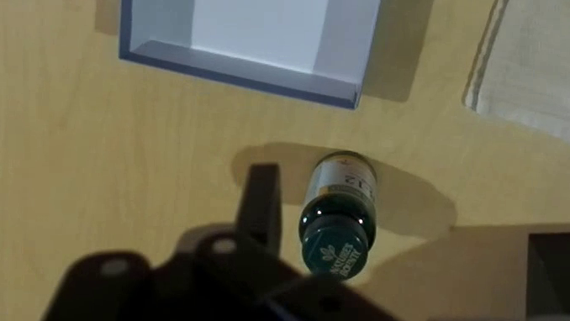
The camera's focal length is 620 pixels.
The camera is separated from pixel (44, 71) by 47.3 centimeters.
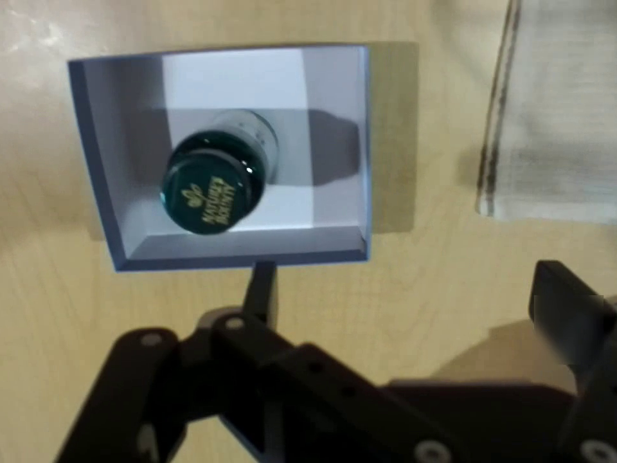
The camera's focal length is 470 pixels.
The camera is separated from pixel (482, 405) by 8.9 centimeters.
